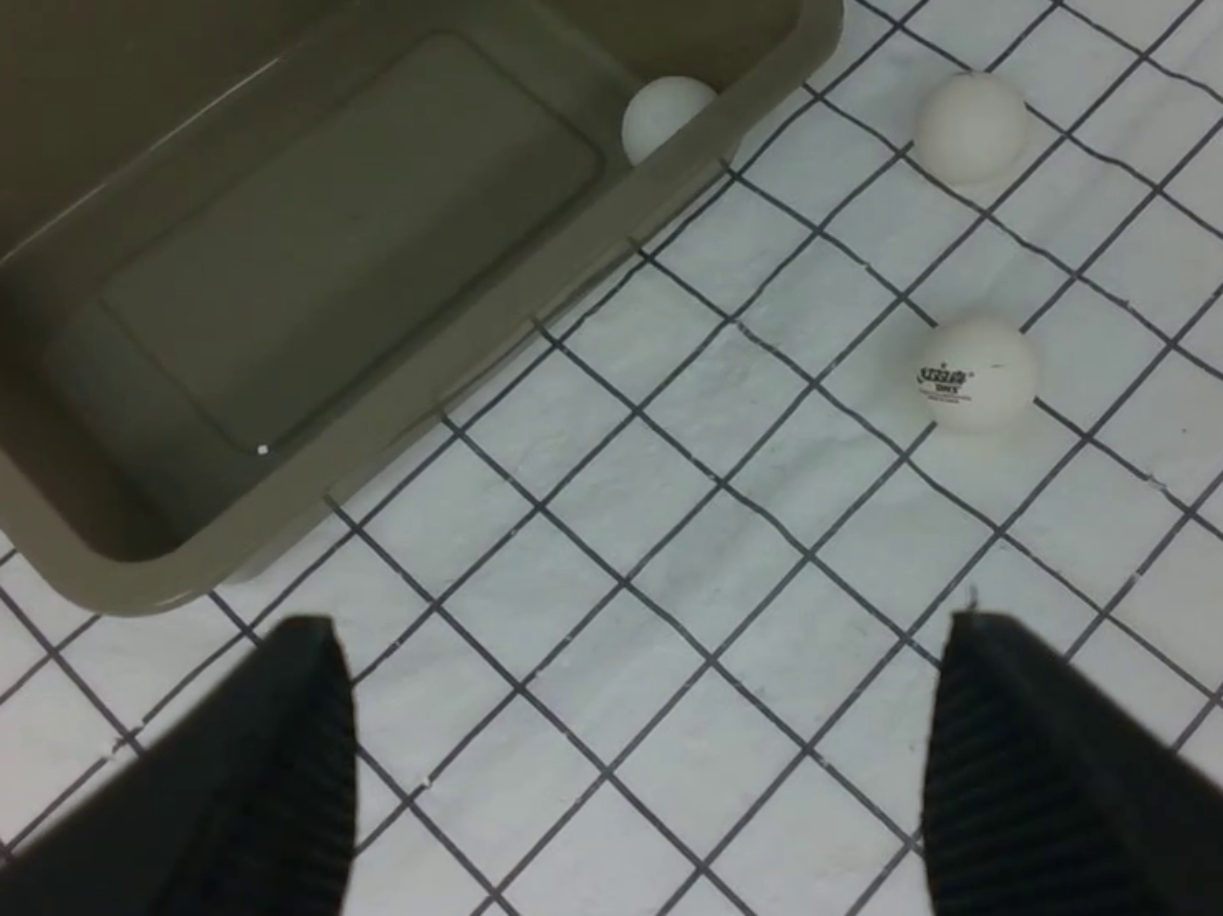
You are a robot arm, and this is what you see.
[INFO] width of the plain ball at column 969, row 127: 40 mm
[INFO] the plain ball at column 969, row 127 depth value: 543 mm
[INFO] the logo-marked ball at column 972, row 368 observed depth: 474 mm
